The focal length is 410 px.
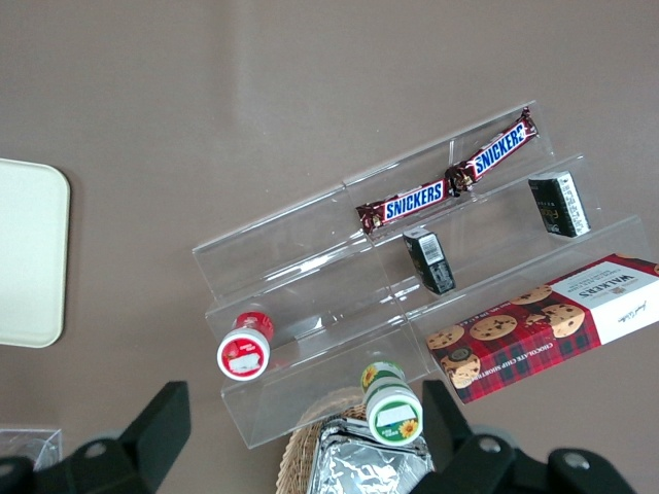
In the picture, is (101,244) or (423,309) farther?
(101,244)

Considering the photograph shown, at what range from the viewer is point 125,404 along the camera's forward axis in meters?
0.592

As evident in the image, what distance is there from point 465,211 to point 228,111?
356 millimetres

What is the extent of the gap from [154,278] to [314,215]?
0.782ft

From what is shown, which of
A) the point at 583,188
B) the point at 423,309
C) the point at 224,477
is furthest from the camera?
the point at 224,477

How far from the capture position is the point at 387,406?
1.122ft

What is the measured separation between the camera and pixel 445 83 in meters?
0.559

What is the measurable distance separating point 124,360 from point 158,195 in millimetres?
241

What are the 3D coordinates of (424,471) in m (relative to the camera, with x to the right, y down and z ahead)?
(0.117, 0.300, 0.540)

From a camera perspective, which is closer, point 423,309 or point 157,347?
point 423,309

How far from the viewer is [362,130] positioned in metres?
0.560

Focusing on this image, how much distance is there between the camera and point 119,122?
1.775ft

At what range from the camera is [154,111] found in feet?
1.775

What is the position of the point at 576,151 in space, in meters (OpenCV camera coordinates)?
(0.339, -0.130, 0.580)

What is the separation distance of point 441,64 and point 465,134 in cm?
9.9

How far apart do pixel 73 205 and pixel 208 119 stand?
214 millimetres

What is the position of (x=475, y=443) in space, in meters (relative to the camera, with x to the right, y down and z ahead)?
(0.034, 0.048, 0.100)

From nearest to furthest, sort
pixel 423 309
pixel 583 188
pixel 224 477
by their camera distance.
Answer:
pixel 423 309 → pixel 583 188 → pixel 224 477

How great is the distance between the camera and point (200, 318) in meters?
0.580

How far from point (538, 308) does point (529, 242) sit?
21.6 centimetres

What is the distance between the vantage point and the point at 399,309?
487 mm

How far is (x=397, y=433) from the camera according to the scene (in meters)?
0.346
